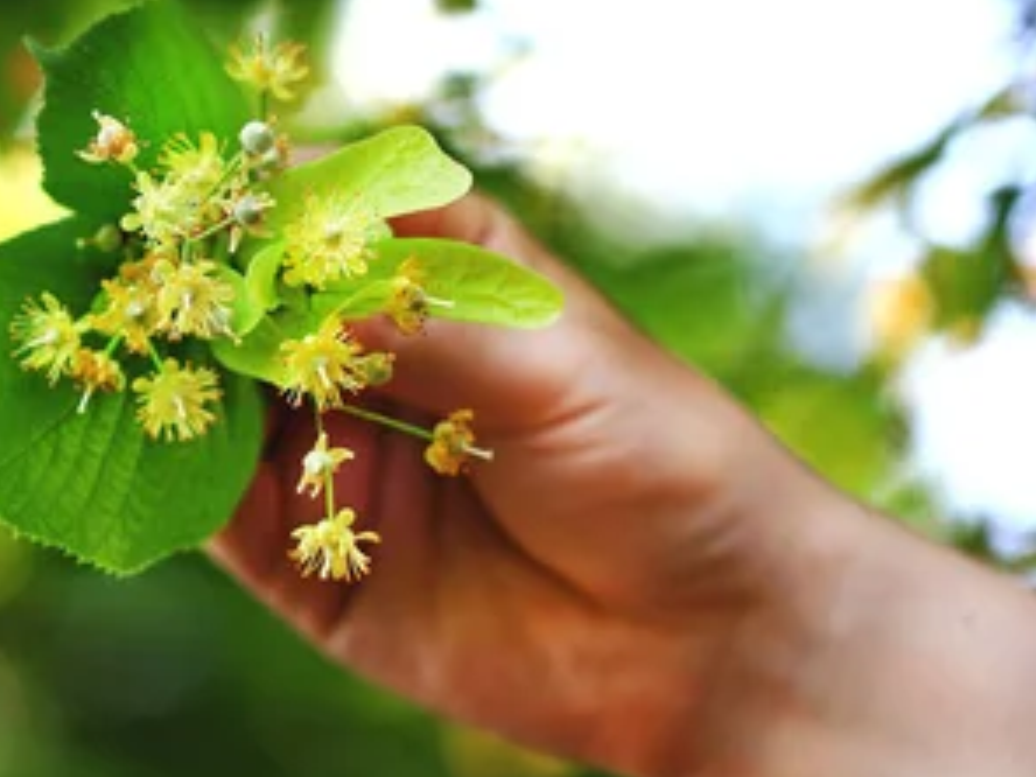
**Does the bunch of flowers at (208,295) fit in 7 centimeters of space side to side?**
yes

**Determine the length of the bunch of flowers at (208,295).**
About 7.2 centimeters, I think.

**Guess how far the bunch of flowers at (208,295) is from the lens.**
I'd say 52.1 centimeters.

